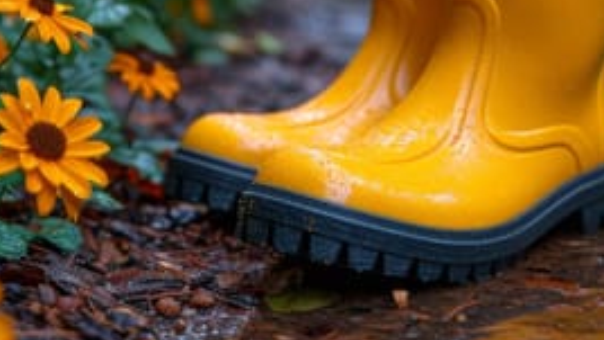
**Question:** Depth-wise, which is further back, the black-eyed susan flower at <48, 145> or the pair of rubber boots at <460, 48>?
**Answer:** I think the pair of rubber boots.

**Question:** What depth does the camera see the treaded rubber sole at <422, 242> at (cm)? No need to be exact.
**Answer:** It's about 98 centimetres away.

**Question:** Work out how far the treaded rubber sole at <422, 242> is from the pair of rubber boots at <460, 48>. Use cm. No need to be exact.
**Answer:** It comes to 16 centimetres.

